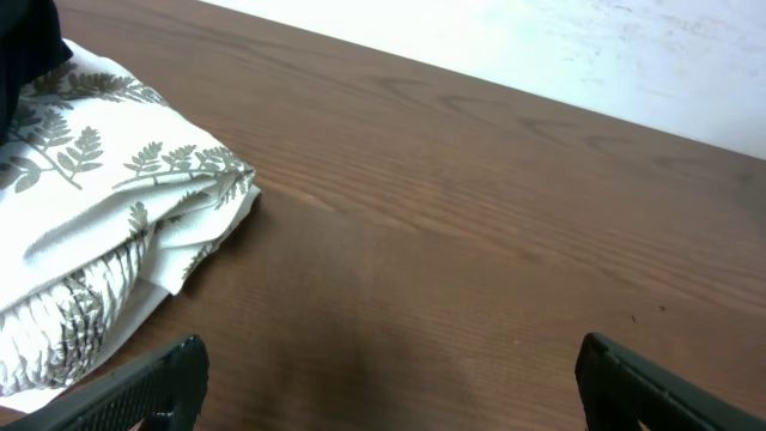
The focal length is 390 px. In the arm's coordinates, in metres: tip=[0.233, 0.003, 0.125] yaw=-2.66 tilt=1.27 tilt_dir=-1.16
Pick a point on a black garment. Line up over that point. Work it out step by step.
Black garment: at (32, 48)
Where the gripper would land: below the image
Offset right in the image: about -0.146 m
Offset up in the image: about 0.114 m
Image right, in the arm's axes = (cos(yaw), sin(yaw)) = (cos(-2.66), sin(-2.66)) = (-0.886, -0.463)
Image up, in the arm's axes = (-sin(yaw), cos(yaw)) = (0.463, -0.886)
Move = offset right * image right + offset up * image up = -0.146 * (-0.886, -0.463) + 0.114 * (0.463, -0.886) = (0.182, -0.033) m
Target = tip + move = (0.233, 0.003) + (0.182, -0.033) = (0.415, -0.030) m
Distance to move = sqrt(0.182^2 + (-0.033)^2) = 0.185 m
Lined up already (within 0.02 m)? 0.185 >= 0.02, so no
